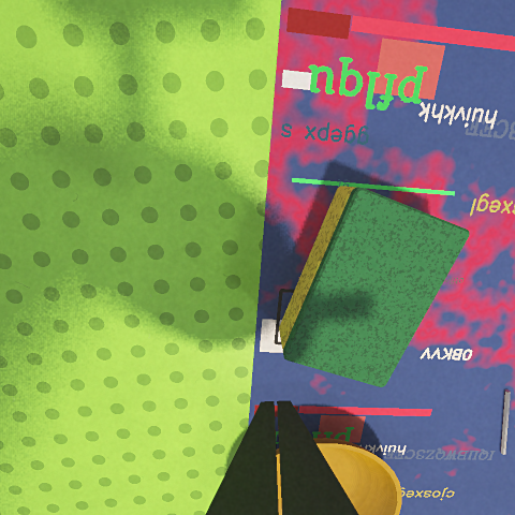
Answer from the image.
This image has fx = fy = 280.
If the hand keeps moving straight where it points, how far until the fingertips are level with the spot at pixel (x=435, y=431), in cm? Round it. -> 5 centimetres
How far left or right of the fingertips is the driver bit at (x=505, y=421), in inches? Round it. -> 6 inches to the right
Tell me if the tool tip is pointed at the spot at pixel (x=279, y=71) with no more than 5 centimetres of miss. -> no
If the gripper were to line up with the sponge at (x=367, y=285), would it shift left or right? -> right
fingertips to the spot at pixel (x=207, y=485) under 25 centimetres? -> yes
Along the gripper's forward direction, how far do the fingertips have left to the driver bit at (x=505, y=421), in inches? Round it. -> 2 inches
